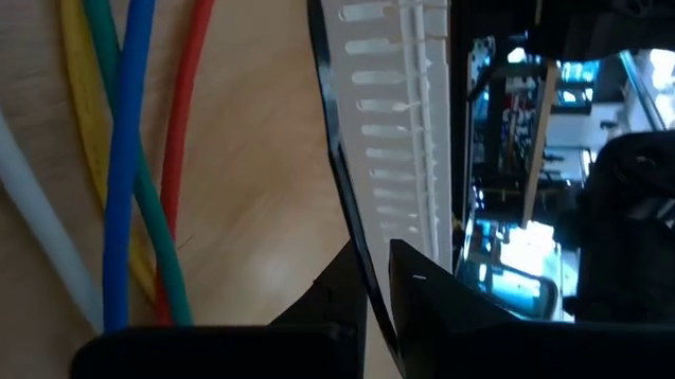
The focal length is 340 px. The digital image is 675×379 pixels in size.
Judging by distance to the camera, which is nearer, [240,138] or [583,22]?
[240,138]

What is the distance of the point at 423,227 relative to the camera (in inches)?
8.62

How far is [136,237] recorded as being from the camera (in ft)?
0.31

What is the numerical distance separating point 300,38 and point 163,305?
114mm

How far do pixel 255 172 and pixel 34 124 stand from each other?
0.07m

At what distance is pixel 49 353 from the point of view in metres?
0.08

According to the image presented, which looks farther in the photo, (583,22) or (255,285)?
(583,22)

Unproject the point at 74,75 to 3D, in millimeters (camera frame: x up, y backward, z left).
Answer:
(25, -76, 58)

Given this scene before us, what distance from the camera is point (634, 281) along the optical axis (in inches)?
8.77

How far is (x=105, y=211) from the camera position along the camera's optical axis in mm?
77

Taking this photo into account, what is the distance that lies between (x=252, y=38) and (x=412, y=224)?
0.15 m

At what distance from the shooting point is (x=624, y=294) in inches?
8.67

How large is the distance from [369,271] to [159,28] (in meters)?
0.09

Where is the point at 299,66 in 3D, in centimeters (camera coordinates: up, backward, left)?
(5.3, -14.8, 1.6)

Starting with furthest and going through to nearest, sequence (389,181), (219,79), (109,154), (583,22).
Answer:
(583,22)
(389,181)
(219,79)
(109,154)

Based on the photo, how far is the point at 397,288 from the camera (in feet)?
0.26

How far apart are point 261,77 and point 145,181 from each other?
0.194 feet

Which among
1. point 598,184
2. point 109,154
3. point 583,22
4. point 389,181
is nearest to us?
point 109,154

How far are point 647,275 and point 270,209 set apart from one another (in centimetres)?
24.9

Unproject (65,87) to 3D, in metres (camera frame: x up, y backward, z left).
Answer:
(0.022, -0.075, 0.060)

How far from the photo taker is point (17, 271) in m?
0.07

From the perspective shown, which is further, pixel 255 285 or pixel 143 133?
pixel 255 285

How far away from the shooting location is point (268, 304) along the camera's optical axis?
0.14 meters
